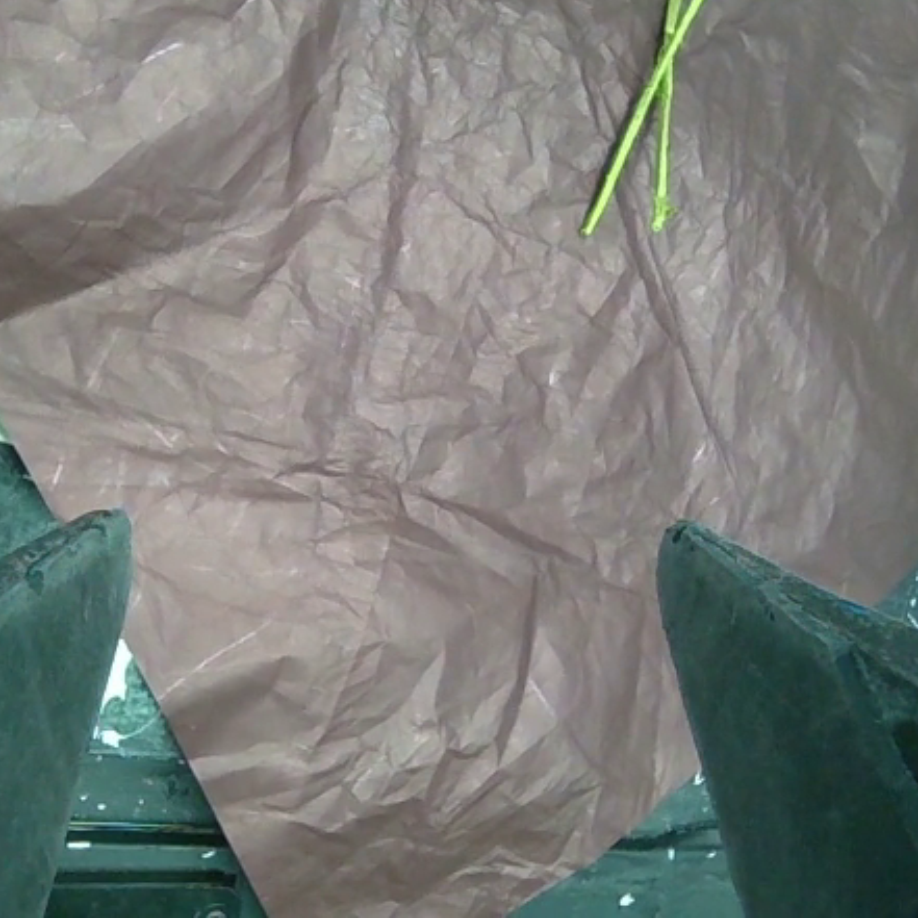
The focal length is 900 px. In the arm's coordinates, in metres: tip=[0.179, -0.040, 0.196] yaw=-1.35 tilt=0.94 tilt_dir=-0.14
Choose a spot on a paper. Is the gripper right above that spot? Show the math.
Paper: at (240, 132)
Spot straight below the gripper: (167, 465)
Gap right in the picture ≈ 0.025 m
Gap up in the picture ≈ 0.119 m
Picture right, in the arm's axes = (cos(yaw), sin(yaw)) = (cos(-1.35), sin(-1.35)) = (0.219, -0.976)
Picture up, in the arm's axes = (-sin(yaw), cos(yaw)) = (0.976, 0.219)
Move = gap right × picture right + gap up × picture up = 0.025 × (0.219, -0.976) + 0.119 × (0.976, 0.219) = (0.122, 0.002) m
New position = tip + move = (0.179, -0.040) + (0.122, 0.002) = (0.301, -0.038) m
Length of the move = √(0.122² + 0.002²) = 0.122 m
Lined up (within 0.02 m)? 0.122 ≥ 0.02, so no
